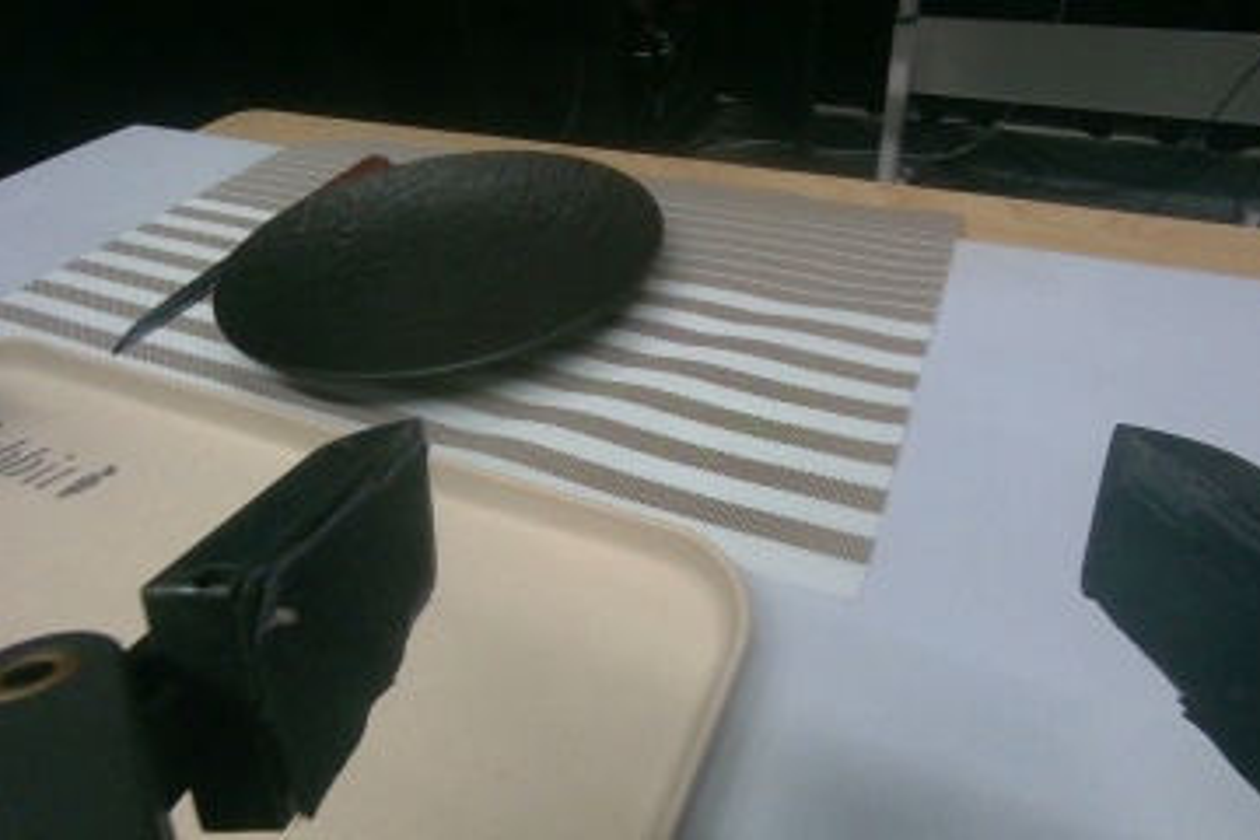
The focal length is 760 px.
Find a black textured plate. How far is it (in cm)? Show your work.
Position in the image: (439, 267)
Edges: (214, 311), (661, 221)
Size in the image = √((661 - 214)² + (311 - 221)²) = 456 px
Physical size ≈ 20.4 cm
Depth = focal length · physical size / size in the image = 760 · 20.4 / 456 = 34.0 cm
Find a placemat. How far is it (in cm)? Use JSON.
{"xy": [715, 414], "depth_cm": 29.5}
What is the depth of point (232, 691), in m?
0.061
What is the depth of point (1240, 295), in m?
0.338
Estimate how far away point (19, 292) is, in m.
0.397
